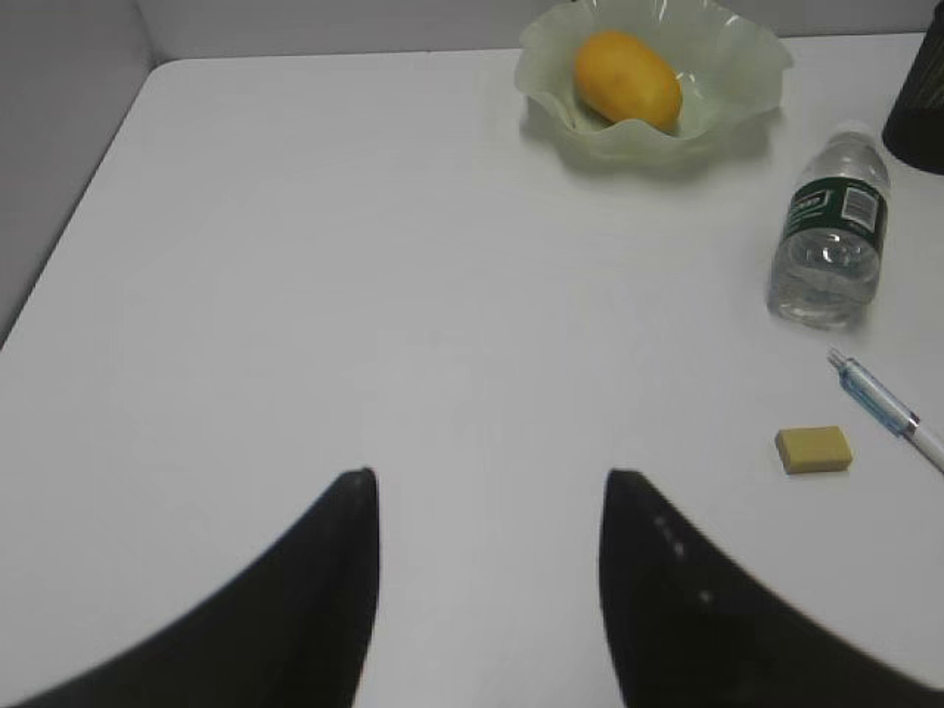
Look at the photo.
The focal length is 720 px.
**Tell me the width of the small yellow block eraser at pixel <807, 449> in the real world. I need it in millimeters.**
22mm

